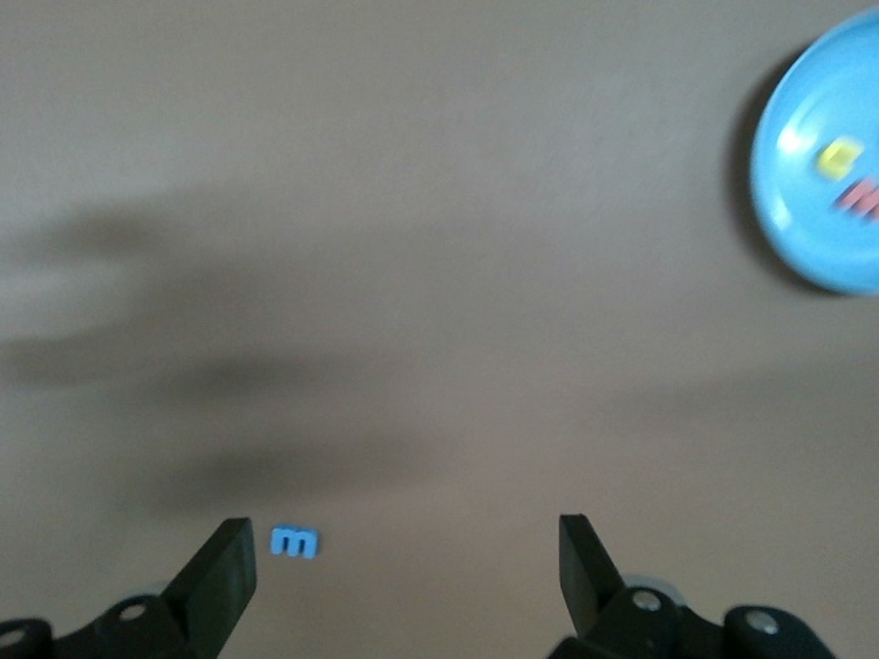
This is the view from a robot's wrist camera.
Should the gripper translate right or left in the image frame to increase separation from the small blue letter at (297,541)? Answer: Right
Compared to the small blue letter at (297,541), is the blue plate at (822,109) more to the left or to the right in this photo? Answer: Right
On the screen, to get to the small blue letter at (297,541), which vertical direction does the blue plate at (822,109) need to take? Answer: Down
